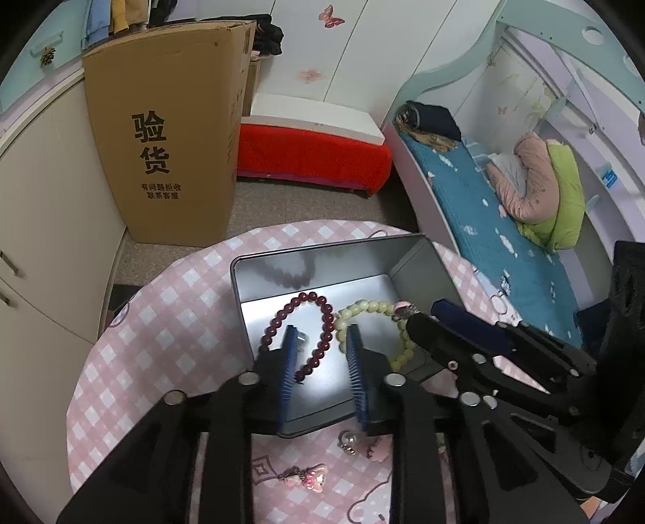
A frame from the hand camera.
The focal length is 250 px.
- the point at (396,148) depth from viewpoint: 117.7 centimeters
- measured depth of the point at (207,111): 49.2 centimeters
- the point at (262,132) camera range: 92.8 centimeters
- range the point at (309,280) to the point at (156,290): 12.5 centimeters
